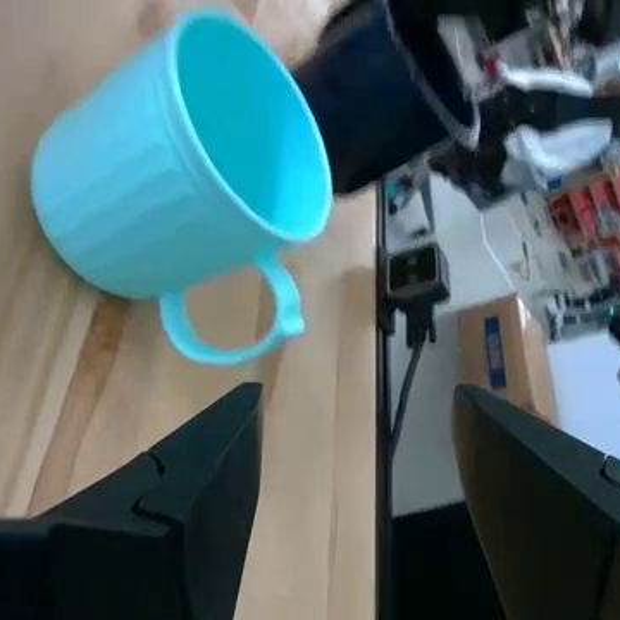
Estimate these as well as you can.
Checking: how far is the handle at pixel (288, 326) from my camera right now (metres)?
0.202
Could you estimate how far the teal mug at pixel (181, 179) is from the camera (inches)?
6.8
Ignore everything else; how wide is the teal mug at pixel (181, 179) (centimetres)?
11.1
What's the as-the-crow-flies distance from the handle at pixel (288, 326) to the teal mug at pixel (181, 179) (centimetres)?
6.3
